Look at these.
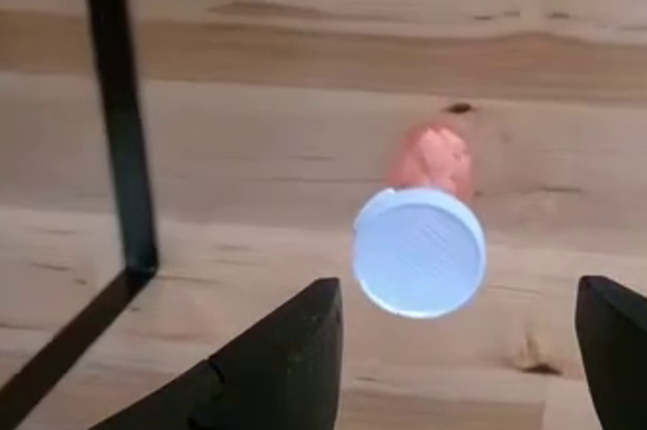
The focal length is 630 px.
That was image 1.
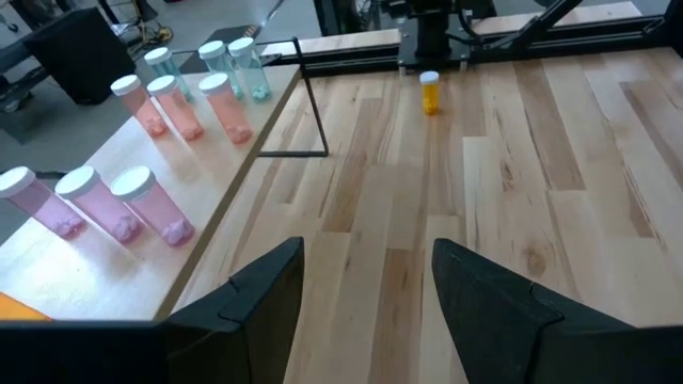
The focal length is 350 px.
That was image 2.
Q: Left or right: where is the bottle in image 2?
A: left
